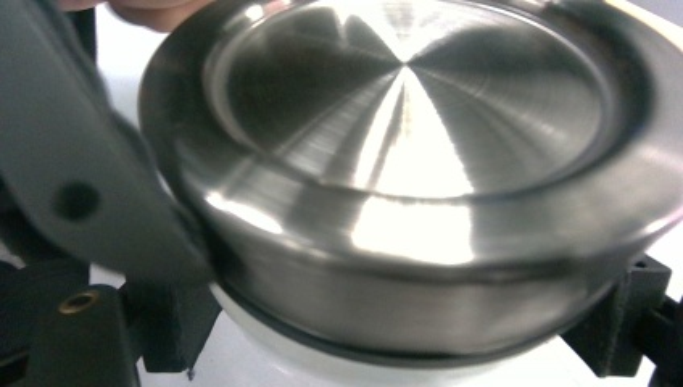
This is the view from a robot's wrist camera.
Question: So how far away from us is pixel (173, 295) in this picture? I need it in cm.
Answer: 7.0 centimetres

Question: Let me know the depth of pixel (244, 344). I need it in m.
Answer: 0.163 metres

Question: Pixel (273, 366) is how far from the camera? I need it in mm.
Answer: 157 millimetres

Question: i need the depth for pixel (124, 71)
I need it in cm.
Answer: 29.0 centimetres

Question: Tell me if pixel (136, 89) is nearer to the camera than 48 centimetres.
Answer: yes

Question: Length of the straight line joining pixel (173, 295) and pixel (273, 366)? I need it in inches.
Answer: 4.1 inches

